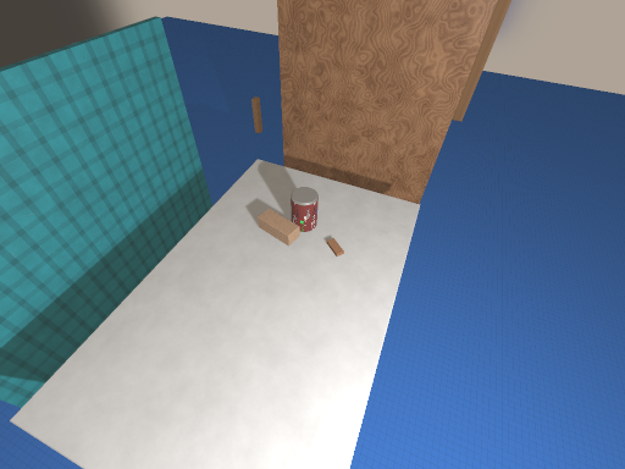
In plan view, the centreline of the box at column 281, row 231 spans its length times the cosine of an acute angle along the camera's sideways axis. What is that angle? about 38°
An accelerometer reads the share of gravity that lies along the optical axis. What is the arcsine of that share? about 48°
